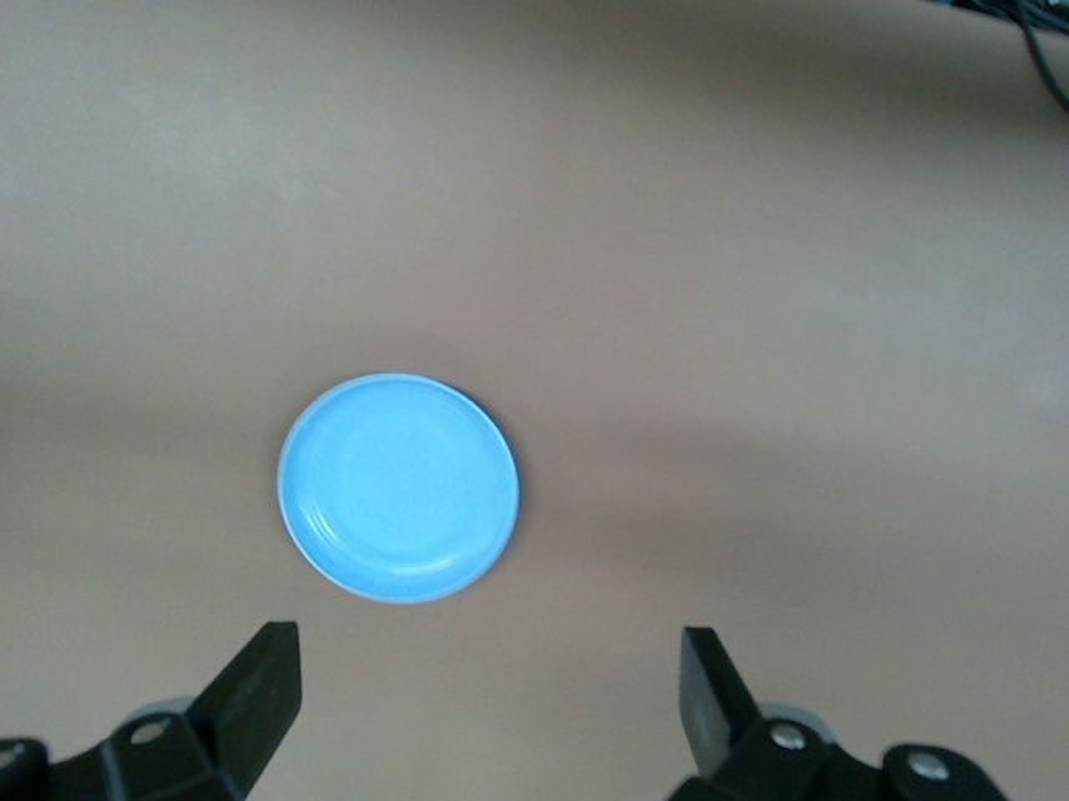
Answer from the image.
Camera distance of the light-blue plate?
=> Approximately 21.9 inches.
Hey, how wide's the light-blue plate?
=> Roughly 8.0 inches.
